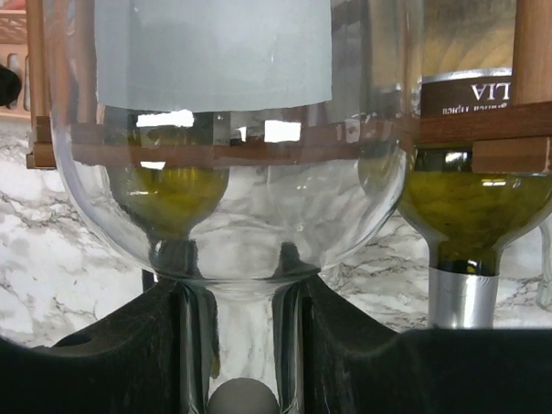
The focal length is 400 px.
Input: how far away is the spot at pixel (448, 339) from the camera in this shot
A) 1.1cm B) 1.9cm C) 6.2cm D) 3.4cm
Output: D
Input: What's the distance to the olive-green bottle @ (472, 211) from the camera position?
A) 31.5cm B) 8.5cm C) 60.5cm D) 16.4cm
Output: D
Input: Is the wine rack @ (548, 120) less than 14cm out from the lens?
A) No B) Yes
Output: B
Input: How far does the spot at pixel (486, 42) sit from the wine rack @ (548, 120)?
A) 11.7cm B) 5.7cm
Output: B
